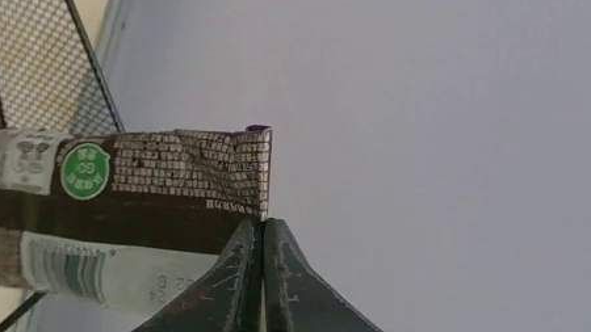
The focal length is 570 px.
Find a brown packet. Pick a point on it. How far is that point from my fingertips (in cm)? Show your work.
Where the fingertips would meet: at (263, 225), depth ≈ 14.9 cm
Brown packet: at (113, 211), depth ≈ 16.3 cm
Forward = object depth − fingertip depth = 16.3 − 14.9 = 1.4 cm
Right of the fingertips ≈ -4.4 cm
Down from the fingertips ≈ -0.2 cm
Straight-line distance = √(forward² + right² + down²) = √(1.4² + (-4.4)² + (-0.2)²) = 4.6 cm
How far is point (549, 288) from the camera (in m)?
0.38
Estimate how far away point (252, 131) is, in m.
0.14
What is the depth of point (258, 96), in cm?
55.1
